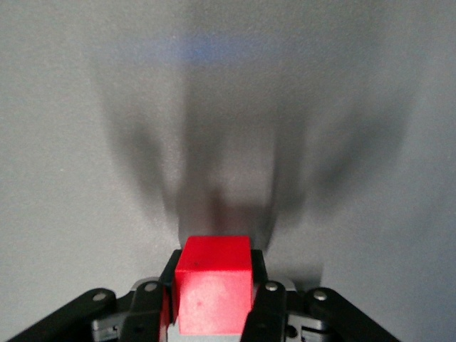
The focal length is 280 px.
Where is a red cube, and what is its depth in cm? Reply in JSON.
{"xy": [214, 274], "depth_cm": 11.6}
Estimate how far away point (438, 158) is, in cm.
13.5
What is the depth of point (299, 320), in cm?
10.4
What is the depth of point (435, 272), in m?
0.167
